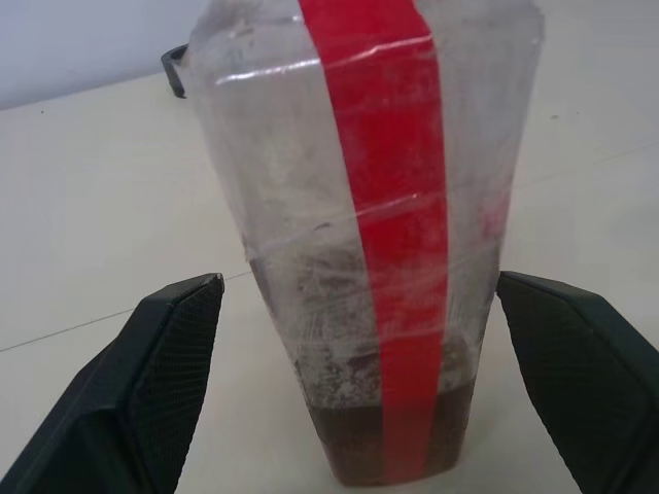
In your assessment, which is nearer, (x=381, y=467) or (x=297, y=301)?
(x=297, y=301)

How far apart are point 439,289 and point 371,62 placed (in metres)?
0.041

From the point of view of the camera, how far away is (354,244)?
68mm

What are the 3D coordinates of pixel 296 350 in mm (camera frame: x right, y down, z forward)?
(-7, 22, 88)

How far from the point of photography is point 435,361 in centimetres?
8.7

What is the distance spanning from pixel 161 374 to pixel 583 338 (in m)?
0.071

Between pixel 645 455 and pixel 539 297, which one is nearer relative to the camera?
pixel 645 455

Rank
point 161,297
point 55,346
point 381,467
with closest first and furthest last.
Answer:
point 161,297, point 381,467, point 55,346

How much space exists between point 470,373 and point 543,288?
0.030m

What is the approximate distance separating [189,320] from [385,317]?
0.037 meters

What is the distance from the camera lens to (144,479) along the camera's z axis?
0.061 meters

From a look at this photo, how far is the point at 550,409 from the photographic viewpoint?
7.7cm

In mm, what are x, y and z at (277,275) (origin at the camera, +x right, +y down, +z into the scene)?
(-10, 5, 77)

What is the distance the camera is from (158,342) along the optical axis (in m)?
0.065

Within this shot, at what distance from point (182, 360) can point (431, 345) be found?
0.049m

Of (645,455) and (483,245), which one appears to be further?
(483,245)

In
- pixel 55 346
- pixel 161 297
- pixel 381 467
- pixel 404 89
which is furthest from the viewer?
pixel 55 346

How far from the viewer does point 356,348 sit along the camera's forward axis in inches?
3.21

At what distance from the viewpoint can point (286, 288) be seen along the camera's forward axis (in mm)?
79

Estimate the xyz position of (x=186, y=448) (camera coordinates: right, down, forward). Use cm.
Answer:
(-2.6, 3.7, 7.4)

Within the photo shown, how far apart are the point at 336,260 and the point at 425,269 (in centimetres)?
1.6

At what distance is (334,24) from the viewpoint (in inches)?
2.08

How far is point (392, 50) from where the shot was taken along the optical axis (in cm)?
5.2
